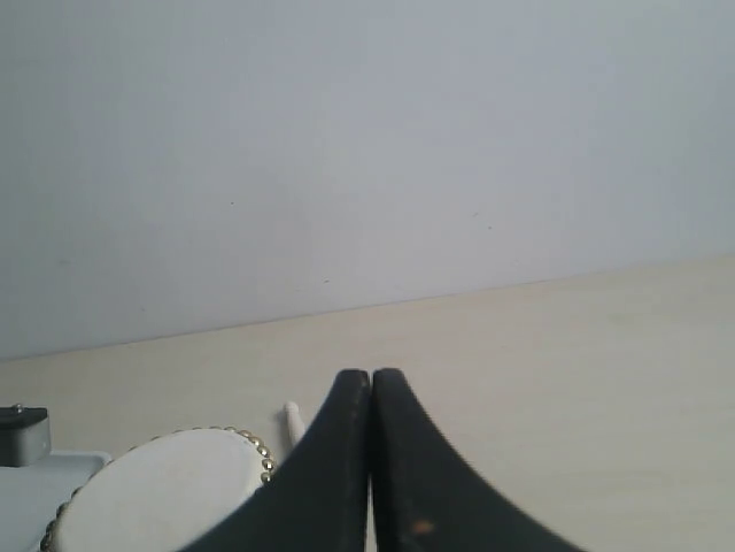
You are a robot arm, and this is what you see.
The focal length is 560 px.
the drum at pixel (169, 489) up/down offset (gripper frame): Down by 15.1 cm.
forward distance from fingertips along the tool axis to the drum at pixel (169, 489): 14.3 cm.
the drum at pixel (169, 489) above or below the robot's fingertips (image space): Below.
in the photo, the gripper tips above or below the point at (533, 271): Below.
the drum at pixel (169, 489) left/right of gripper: Left.
